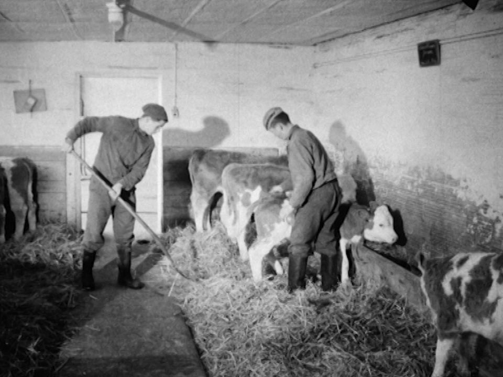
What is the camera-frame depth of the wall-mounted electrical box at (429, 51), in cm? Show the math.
Edges: (429, 40), (429, 66)
Physical size across the view ≈ 29.9 cm
Size in the image = 66 - 40 = 26 px
Focal length ≈ 500 px
Depth = focal length × physical size / size in the image = 500 × 29.9 / 26 = 575.0 cm
